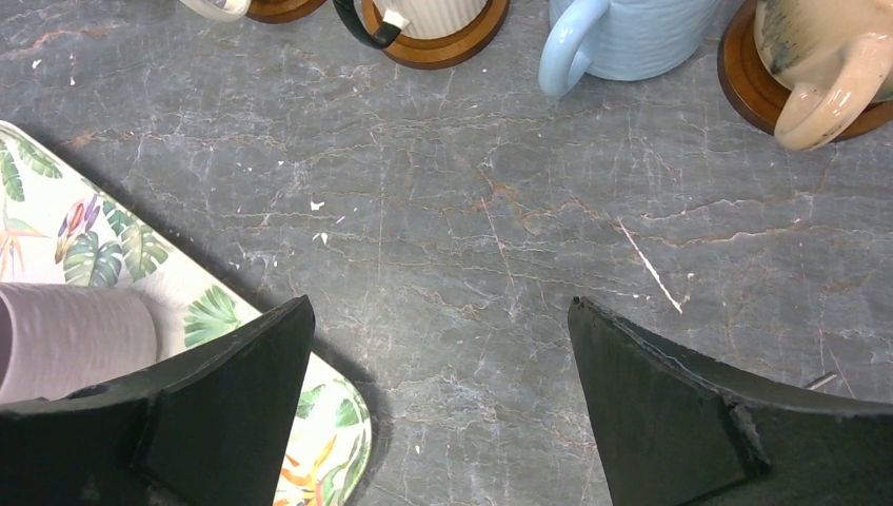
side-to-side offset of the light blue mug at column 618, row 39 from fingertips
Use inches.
3.9 inches right, roughly.
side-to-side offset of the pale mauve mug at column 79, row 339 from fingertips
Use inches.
8.7 inches left, roughly.
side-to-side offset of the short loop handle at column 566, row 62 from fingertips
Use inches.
2.6 inches right, roughly.
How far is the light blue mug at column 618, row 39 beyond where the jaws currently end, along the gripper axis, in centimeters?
I'd say 17.3 centimeters.
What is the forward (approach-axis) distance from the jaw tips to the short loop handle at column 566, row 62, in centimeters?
I'd say 15.1 centimeters.
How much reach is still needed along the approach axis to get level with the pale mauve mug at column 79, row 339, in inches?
2.0 inches more.
